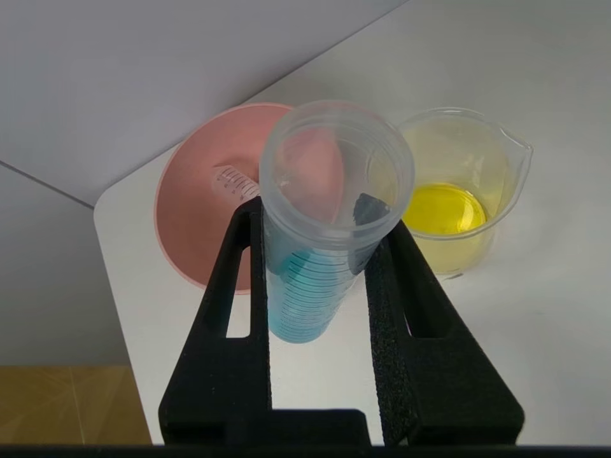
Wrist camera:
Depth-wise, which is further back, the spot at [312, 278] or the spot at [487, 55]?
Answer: spot at [487, 55]
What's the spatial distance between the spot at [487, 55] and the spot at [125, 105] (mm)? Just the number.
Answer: 317
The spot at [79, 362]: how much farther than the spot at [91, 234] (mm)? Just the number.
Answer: 352
